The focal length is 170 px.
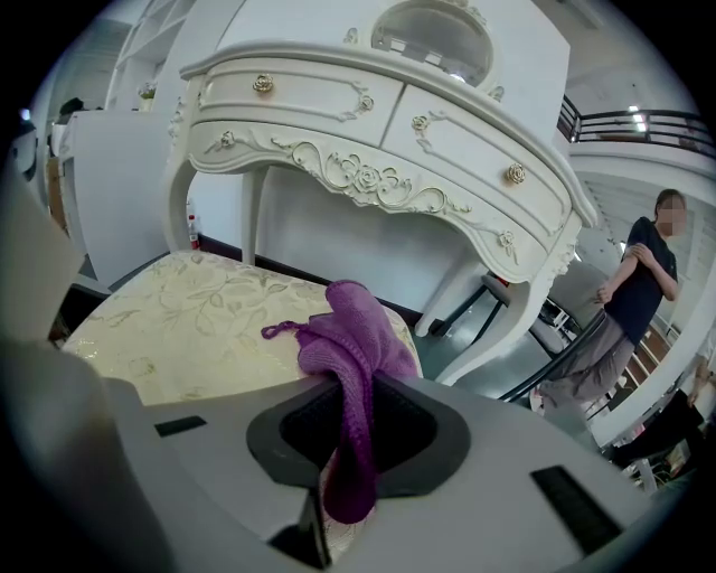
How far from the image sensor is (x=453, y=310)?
34.22 inches

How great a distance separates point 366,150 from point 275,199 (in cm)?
60.5

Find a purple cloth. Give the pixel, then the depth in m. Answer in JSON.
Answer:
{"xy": [356, 337], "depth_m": 0.108}

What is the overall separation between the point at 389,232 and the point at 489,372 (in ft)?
3.093

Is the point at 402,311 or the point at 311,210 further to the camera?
the point at 402,311

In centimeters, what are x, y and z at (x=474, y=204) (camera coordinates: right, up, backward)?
(18.1, 13.4, -22.3)

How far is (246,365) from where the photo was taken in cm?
9.7

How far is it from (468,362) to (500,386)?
2.212 feet

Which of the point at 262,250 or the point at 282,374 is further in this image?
the point at 262,250

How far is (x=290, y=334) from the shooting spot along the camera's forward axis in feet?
0.431

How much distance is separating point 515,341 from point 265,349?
1.762ft

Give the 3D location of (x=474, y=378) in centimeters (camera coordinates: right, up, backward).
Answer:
(57.8, -46.2, -70.3)

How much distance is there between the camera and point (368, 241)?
71.6 centimetres

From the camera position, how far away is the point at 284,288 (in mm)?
175

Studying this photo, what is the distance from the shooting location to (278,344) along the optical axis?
0.120 metres

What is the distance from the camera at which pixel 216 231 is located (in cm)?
74.0

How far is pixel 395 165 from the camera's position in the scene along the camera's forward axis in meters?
0.218

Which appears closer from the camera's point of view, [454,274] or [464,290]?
[454,274]
